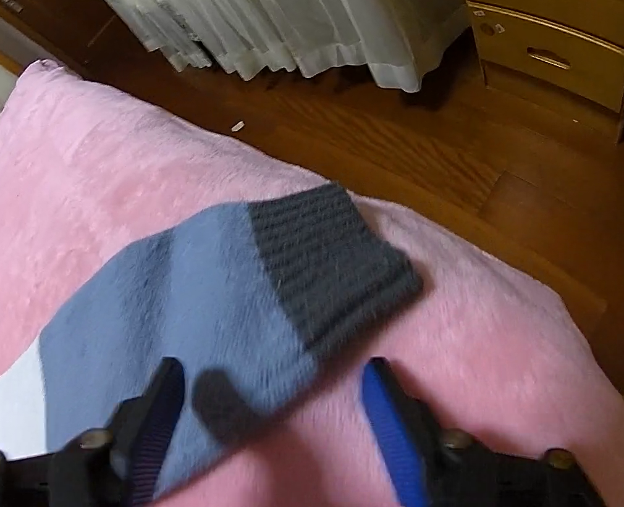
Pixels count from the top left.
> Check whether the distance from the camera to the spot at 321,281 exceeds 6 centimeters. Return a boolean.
true
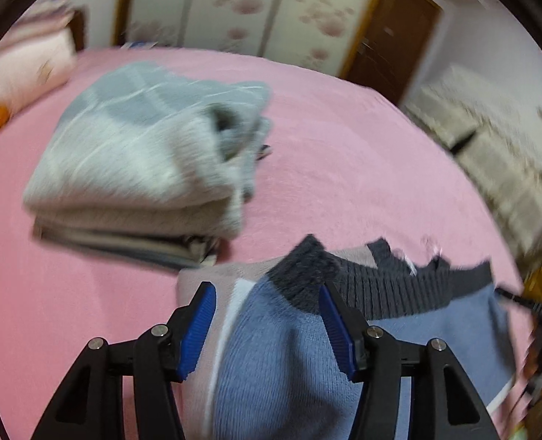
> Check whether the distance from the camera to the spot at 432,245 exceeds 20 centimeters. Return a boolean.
true
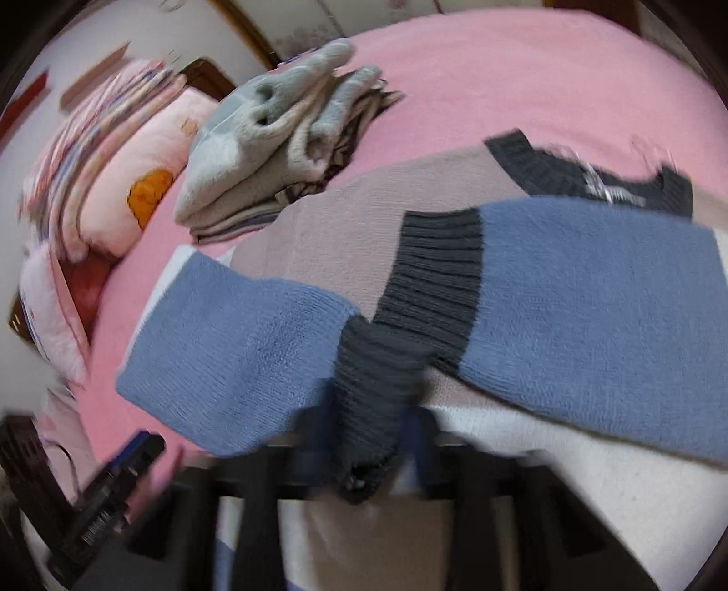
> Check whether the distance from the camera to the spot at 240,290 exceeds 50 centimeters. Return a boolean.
false
